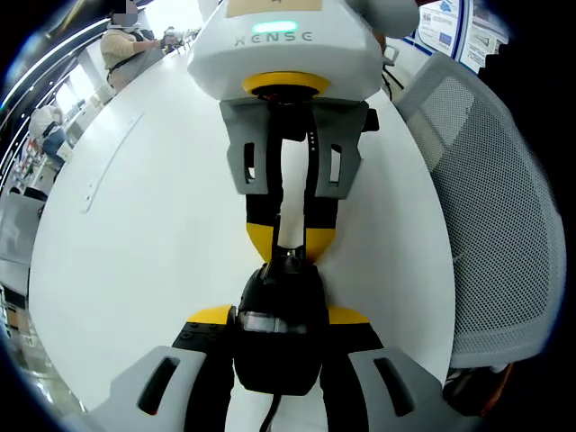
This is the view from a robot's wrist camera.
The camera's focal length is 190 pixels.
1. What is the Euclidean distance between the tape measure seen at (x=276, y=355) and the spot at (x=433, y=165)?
roughly 33.3 centimeters
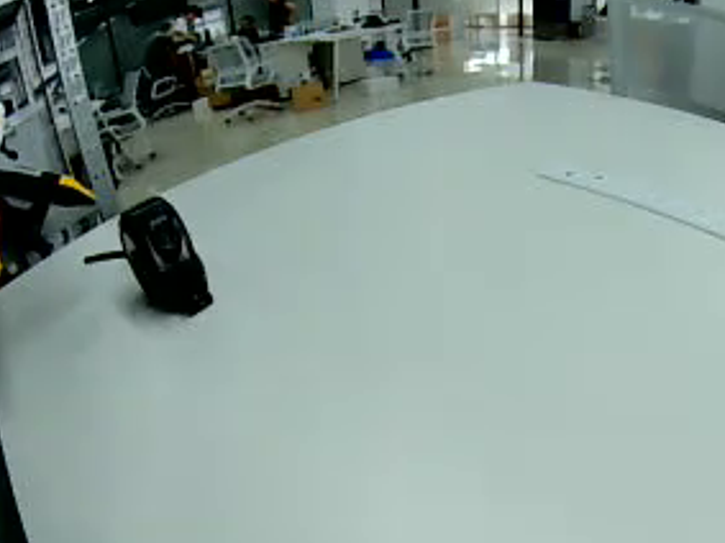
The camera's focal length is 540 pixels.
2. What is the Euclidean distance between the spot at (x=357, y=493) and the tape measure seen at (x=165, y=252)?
roughly 27.2 centimeters
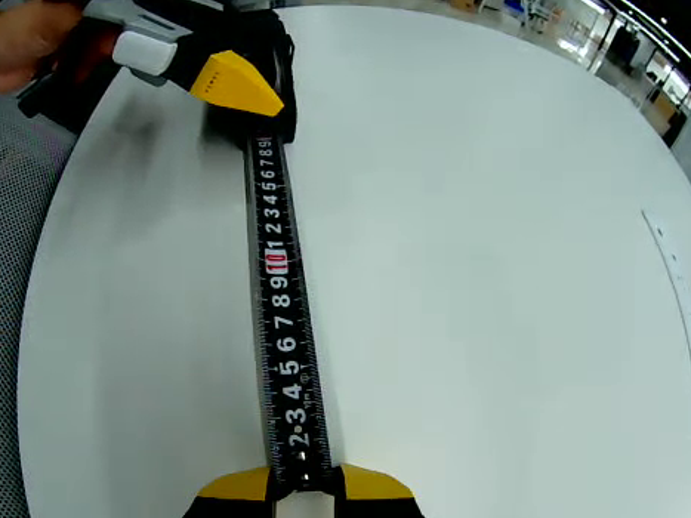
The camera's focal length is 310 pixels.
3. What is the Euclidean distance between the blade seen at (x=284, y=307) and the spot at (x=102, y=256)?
roughly 12.8 centimeters
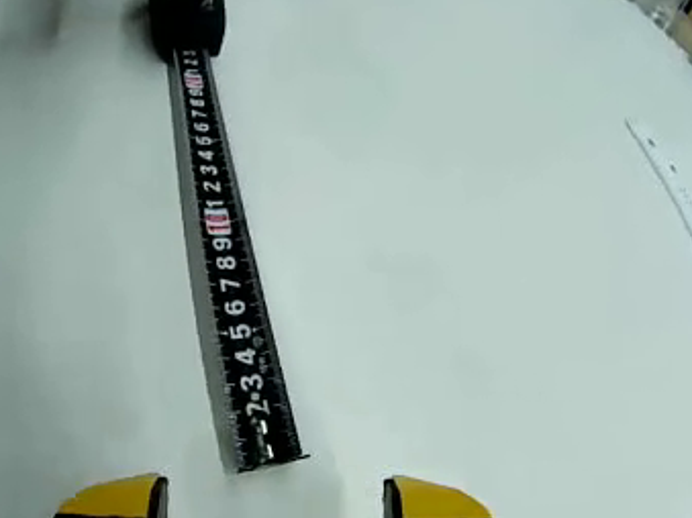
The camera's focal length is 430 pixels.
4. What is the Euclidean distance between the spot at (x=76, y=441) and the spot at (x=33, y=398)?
roughly 2.6 centimeters
